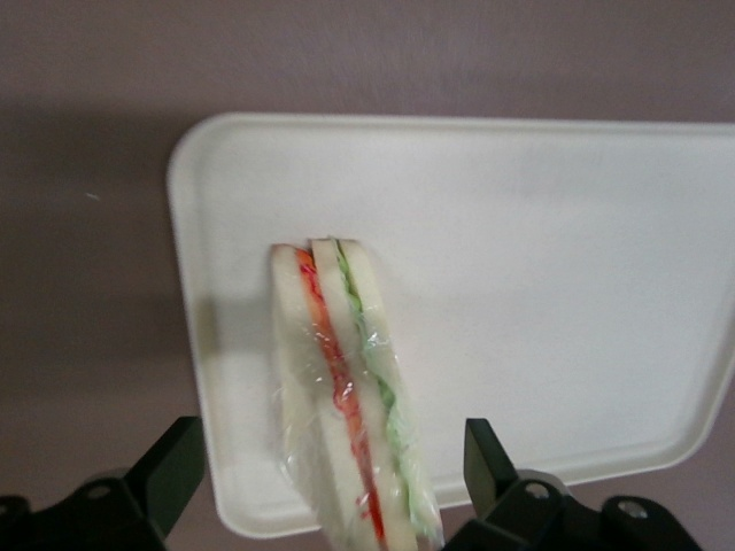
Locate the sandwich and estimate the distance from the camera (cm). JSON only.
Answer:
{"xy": [345, 403], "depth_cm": 19.9}

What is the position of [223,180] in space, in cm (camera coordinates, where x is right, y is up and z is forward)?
(-7.1, 4.8, 21.3)

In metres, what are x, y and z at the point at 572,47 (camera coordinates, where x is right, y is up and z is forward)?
(0.104, 0.120, 0.228)

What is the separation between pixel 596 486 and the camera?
36.8cm

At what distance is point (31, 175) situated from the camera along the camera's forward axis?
19.8 cm

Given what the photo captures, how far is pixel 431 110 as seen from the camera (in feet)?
0.737

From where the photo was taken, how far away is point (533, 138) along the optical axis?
0.787 ft

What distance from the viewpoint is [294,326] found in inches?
8.47

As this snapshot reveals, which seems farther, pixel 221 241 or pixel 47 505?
pixel 47 505

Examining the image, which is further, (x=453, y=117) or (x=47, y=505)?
(x=47, y=505)

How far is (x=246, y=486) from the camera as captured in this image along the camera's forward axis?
28.5cm

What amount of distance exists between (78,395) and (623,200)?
332 mm

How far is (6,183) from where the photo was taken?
0.197 metres

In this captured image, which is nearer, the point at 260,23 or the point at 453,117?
the point at 260,23

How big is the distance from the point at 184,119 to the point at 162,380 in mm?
141

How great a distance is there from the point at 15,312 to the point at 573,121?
0.305 metres

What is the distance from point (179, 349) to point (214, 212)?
0.081 m

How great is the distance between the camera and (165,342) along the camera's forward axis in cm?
24.1
